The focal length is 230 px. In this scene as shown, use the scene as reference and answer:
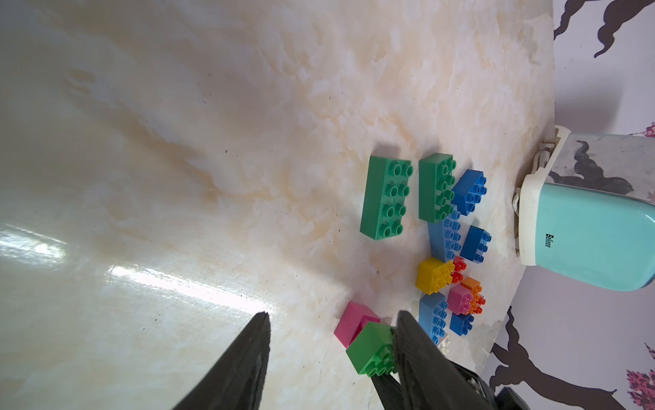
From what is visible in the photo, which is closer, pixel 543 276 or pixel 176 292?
pixel 176 292

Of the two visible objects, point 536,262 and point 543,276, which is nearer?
point 536,262

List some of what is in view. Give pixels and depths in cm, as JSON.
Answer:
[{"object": "yellow square brick", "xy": [434, 275], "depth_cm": 26.8}, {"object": "small pink brick", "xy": [459, 299], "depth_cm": 34.5}]

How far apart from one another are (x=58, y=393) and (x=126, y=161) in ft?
0.340

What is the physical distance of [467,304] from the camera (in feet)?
1.150

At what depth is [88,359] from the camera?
0.352 feet

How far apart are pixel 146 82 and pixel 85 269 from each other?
0.264ft

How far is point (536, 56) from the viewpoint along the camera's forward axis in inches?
13.99

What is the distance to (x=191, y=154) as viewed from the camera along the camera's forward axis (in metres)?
0.113

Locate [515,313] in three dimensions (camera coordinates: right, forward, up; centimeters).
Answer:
(55.9, 68.5, -32.6)

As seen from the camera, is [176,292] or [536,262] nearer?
[176,292]

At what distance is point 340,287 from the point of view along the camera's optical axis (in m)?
0.201

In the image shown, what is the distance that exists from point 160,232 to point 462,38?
0.956 feet

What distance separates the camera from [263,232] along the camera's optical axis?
0.476 feet

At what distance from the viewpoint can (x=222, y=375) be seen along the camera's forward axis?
6.3 cm

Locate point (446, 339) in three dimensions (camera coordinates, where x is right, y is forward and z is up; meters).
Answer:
(0.200, 0.392, -0.228)

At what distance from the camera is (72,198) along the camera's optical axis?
0.092 metres

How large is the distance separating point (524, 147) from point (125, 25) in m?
0.551
